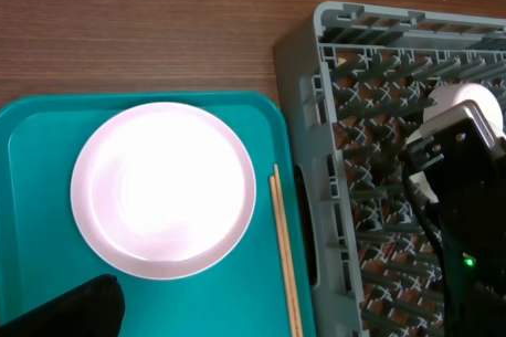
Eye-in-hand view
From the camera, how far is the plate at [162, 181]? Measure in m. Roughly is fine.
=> Depth: 0.39m.
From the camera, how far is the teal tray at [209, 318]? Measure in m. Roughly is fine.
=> Depth: 0.40m.
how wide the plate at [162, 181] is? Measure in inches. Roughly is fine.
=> Something like 7in.
